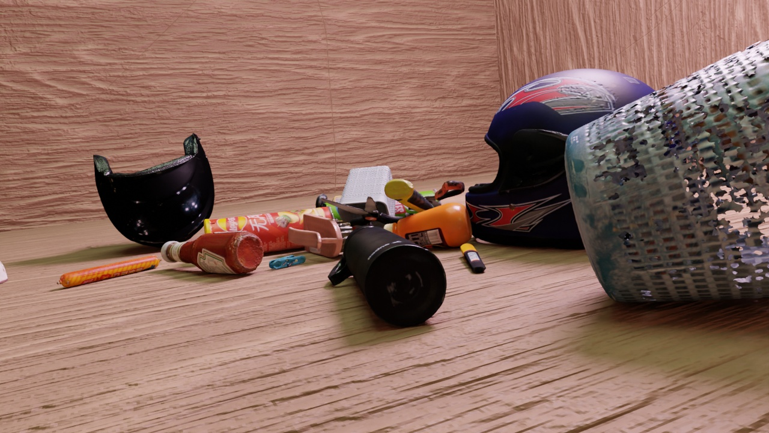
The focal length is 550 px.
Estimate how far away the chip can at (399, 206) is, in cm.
111.7
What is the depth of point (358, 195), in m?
0.976
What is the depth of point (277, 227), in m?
0.910
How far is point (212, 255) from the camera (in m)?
0.785
